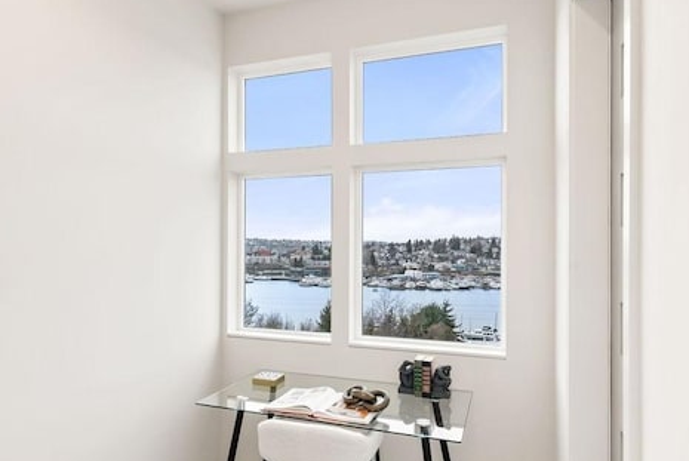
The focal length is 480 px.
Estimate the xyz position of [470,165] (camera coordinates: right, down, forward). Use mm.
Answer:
(697, -360, 2719)

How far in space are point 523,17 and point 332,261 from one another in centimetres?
165

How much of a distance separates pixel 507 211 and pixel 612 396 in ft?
3.45

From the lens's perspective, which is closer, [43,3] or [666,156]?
[666,156]

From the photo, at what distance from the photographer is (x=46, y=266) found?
6.00ft

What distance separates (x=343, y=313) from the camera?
9.18 ft

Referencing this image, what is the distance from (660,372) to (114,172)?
217 centimetres

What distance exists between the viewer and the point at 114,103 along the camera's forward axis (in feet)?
7.21

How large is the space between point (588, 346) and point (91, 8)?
2.49 m

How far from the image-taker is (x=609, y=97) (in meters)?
1.85

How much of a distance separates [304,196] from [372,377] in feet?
3.88

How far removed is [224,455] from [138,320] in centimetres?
122

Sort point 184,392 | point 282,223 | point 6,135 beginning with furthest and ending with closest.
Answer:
point 282,223, point 184,392, point 6,135

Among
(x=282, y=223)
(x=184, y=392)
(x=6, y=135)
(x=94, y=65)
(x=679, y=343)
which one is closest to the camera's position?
(x=679, y=343)

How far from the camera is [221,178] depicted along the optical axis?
305 centimetres

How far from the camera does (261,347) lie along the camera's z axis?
2.91 metres

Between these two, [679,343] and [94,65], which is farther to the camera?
[94,65]

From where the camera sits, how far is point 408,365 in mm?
2477

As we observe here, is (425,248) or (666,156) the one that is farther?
(425,248)

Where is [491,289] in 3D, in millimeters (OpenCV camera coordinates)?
(812, 334, 2689)

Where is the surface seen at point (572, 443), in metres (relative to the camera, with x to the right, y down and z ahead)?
(0.85, 0.80, 1.81)

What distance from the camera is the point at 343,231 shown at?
9.30 ft

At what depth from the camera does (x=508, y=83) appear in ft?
8.44
